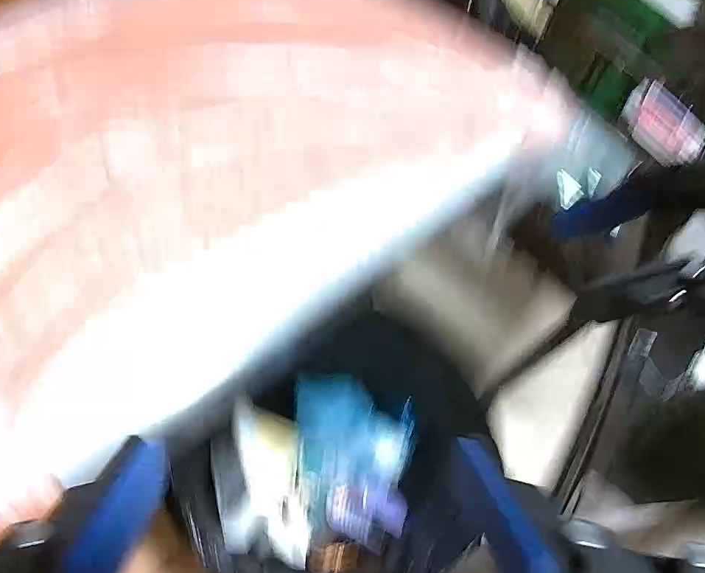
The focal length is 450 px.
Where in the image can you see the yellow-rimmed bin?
I can't tell, because I don't see any yellow-rimmed bin.
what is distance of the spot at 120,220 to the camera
It's 18.8 centimeters away.
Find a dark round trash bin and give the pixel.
427,377
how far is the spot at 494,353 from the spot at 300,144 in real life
Roughly 108.0 centimeters in a straight line.
